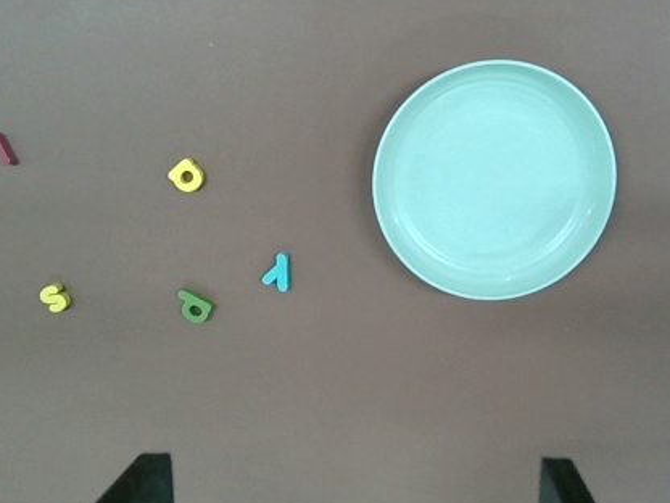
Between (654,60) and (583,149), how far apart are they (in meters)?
0.090

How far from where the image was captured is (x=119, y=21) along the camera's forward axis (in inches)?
20.56

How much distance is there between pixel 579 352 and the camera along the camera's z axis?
0.557 metres

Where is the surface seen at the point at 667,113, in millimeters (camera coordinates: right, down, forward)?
(275, -114, 486)

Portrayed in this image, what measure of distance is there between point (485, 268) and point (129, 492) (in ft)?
1.440

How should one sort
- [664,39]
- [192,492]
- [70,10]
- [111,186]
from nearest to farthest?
[664,39]
[70,10]
[111,186]
[192,492]

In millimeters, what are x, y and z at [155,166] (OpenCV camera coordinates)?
(-153, -73, 554)

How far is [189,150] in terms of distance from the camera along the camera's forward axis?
0.546 meters

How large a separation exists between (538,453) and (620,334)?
0.475ft

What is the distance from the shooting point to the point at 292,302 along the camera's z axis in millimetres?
577

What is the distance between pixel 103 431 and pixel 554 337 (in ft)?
1.468

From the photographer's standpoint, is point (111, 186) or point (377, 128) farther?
point (111, 186)

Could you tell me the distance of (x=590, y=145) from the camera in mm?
488

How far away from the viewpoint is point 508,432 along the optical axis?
1.936 ft

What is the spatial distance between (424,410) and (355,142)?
0.859 feet

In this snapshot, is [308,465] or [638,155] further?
[308,465]

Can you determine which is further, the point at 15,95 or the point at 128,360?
the point at 128,360

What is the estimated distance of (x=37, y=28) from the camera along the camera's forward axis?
0.532m

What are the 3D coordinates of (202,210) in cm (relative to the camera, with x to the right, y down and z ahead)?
(-11.4, -3.6, 56.1)

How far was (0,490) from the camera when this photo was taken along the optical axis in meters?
0.678

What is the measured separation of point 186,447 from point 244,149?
0.305 meters

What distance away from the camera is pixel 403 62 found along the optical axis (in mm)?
502

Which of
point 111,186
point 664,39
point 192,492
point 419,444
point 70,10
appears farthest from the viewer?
point 192,492
